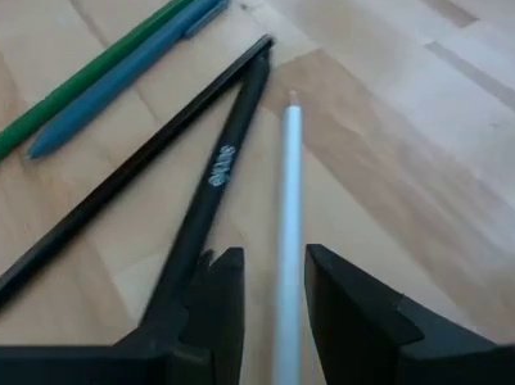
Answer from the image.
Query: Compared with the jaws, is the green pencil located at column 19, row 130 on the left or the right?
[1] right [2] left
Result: [2] left
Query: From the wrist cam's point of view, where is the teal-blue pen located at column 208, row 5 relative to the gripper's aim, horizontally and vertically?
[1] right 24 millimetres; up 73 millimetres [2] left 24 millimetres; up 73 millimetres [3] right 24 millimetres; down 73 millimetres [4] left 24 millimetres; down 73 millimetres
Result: [2] left 24 millimetres; up 73 millimetres
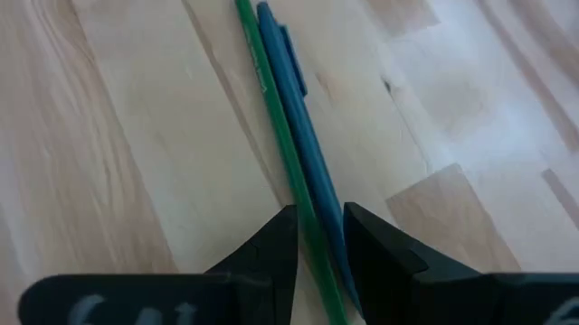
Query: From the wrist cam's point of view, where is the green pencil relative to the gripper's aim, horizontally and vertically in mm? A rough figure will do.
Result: Left 3 millimetres; down 4 millimetres
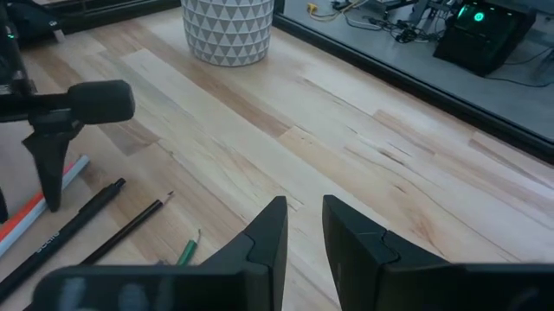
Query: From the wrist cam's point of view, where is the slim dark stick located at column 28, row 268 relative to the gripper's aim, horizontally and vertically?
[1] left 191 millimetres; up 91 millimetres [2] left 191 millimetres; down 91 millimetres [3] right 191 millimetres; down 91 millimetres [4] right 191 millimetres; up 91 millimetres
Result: [2] left 191 millimetres; down 91 millimetres
